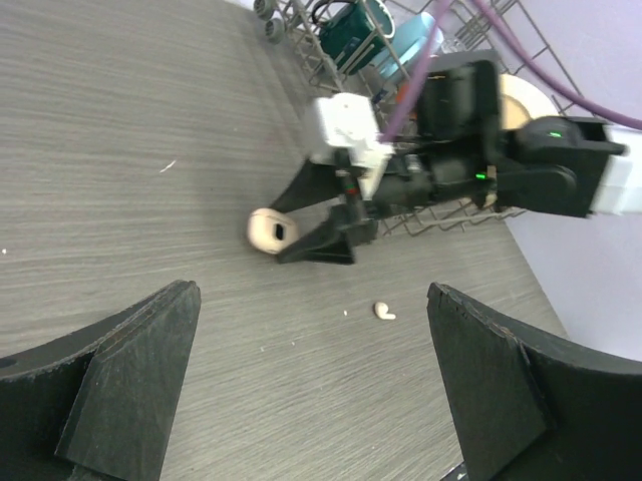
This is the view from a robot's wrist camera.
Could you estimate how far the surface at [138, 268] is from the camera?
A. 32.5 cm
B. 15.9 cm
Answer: A
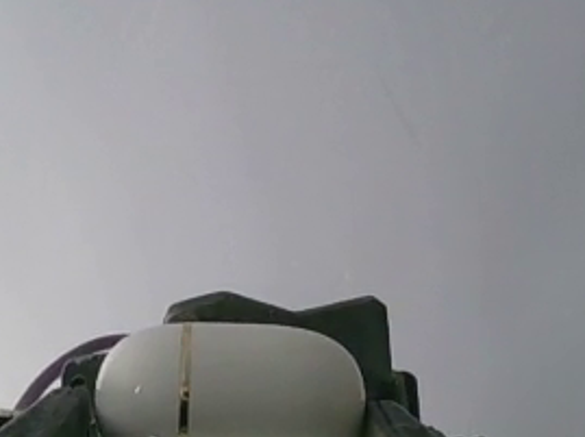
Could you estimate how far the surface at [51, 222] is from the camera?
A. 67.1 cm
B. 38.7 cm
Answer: A
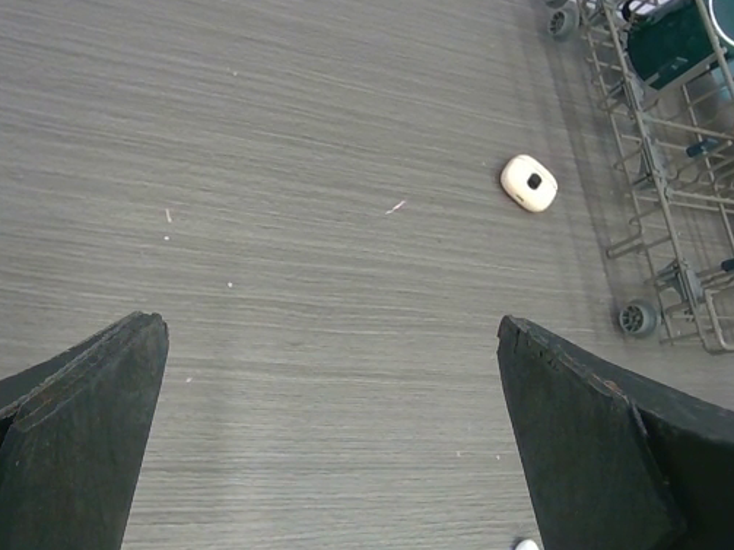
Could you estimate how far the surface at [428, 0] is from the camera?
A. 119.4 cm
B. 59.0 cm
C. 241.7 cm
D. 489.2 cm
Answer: B
